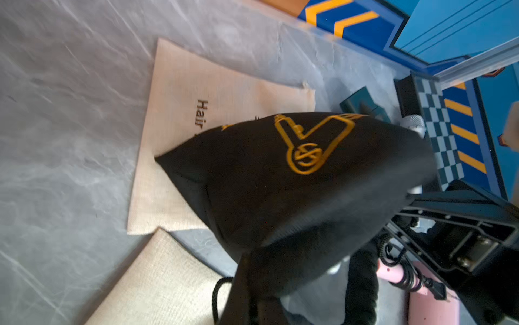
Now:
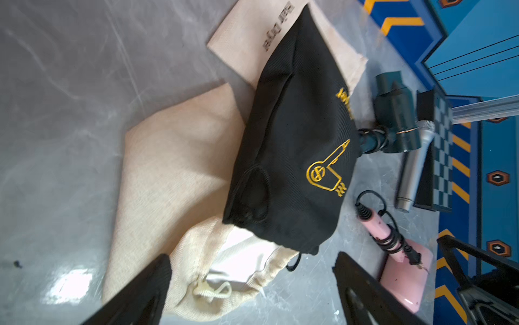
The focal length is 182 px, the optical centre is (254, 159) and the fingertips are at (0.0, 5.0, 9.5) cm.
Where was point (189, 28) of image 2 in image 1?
[98, 190]
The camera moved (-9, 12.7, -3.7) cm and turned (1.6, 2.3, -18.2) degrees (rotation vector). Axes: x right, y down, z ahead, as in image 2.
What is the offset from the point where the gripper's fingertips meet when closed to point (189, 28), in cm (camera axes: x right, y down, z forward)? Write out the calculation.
Match in image 1: (98, 190)
Lens distortion: small, but non-square pixels can throw off triangulation
Estimated depth ≈ 21.4 cm
Right of the camera ≈ -7.6 cm
Down from the camera ≈ -14.5 cm
From the fingertips = (right, down, depth) - fingertips = (-7.6, -14.5, 21.4) - (0.0, 5.0, 9.5) = (-7.6, -19.5, 11.9) cm
Between the fingers? no
